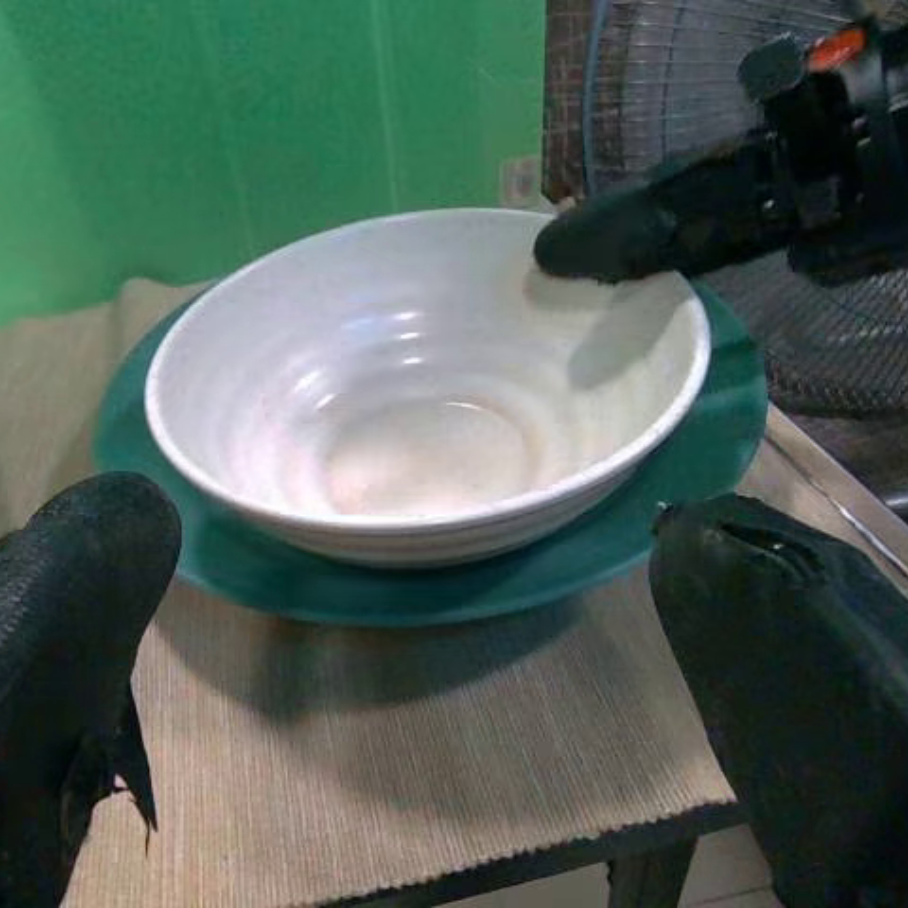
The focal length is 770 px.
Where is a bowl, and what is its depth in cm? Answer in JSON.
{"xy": [388, 392], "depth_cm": 28.3}
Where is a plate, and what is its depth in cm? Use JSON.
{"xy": [275, 577], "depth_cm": 20.3}
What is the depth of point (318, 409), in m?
0.28
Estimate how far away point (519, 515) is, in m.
0.17
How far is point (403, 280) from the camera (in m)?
0.29
